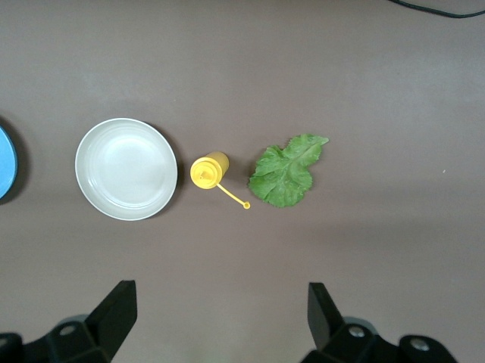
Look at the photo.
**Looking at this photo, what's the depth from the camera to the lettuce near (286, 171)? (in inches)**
22 inches

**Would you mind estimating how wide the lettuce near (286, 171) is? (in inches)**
4 inches

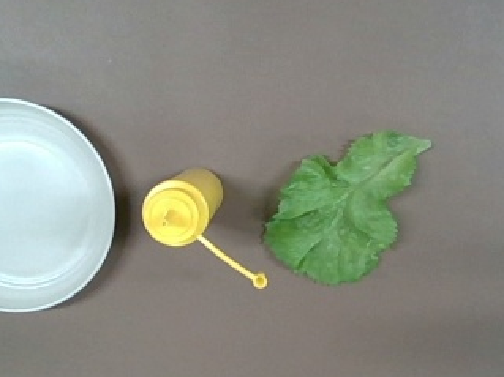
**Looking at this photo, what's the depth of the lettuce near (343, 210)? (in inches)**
22 inches

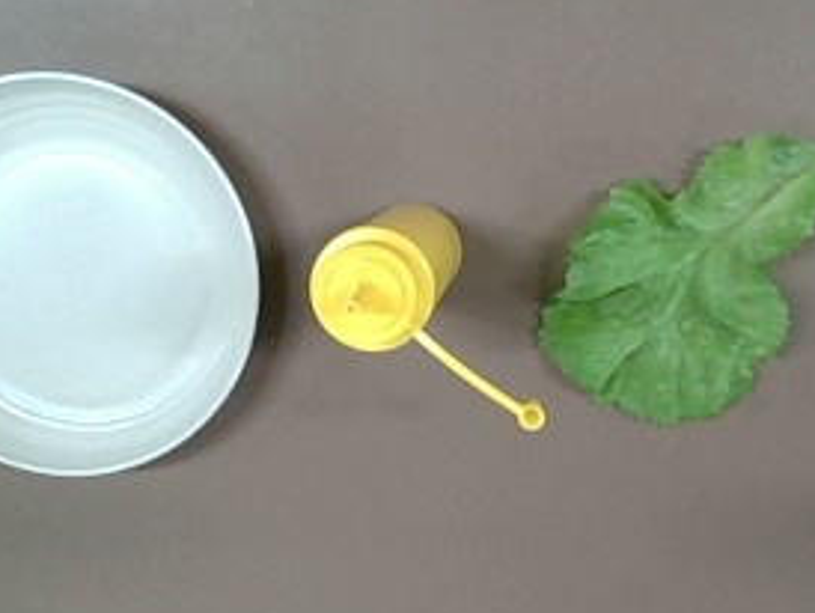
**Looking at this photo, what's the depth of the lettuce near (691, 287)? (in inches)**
22 inches

